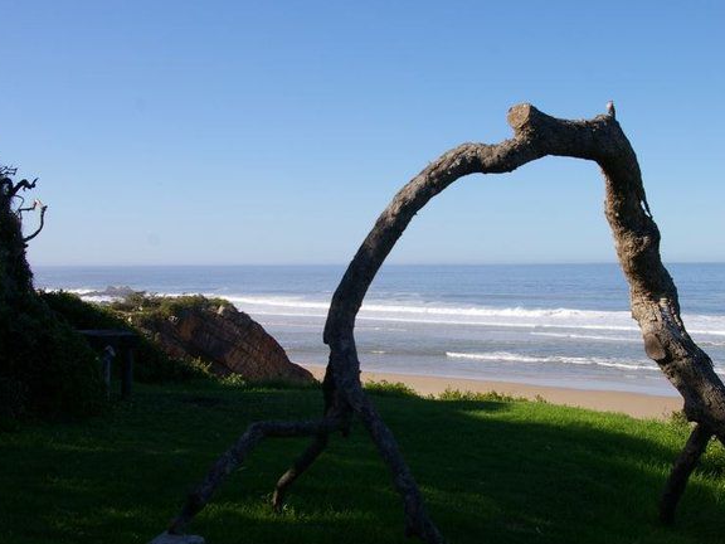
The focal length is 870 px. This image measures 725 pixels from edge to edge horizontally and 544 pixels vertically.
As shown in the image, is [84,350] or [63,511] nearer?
[63,511]

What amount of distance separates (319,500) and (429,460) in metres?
2.53

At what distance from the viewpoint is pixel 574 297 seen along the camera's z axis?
72044 millimetres

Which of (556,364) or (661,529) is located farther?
(556,364)

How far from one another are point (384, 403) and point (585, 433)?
4318 millimetres

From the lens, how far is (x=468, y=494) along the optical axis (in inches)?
327

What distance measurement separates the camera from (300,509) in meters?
7.35

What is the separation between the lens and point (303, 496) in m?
7.74

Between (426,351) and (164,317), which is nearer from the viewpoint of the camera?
(164,317)

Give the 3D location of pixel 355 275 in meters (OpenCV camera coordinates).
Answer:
(-0.05, 0.02, 5.80)

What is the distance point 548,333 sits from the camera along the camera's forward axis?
44.4 m

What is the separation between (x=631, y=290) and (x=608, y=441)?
4861mm

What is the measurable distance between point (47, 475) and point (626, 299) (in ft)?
213

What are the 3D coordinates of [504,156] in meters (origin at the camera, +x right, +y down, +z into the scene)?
(1.00, -0.82, 6.11)

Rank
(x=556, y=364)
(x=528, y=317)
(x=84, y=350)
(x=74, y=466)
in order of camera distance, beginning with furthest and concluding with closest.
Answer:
(x=528, y=317)
(x=556, y=364)
(x=84, y=350)
(x=74, y=466)

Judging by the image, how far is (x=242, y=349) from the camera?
22449 mm

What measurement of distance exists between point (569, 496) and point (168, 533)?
4361mm

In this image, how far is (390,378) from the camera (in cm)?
2747

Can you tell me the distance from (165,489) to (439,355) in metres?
28.1

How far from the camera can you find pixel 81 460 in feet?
28.7

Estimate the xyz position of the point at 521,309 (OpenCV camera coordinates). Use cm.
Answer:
(1124, 262, 6083)

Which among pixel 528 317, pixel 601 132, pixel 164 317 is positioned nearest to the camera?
pixel 601 132

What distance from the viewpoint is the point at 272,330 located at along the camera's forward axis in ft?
162
